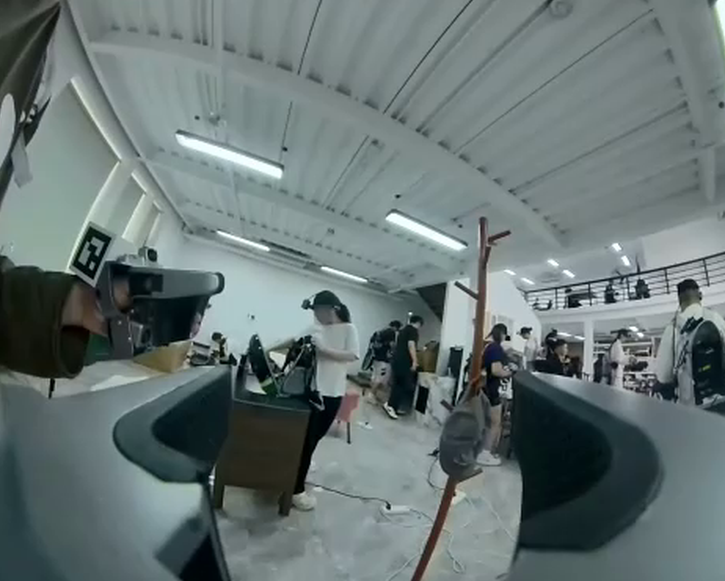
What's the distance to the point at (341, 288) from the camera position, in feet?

About 19.2 feet

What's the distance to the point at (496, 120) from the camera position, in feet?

About 4.5 feet

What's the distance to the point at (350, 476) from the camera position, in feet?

About 6.3 feet

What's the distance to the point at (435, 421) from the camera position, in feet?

About 11.6 feet

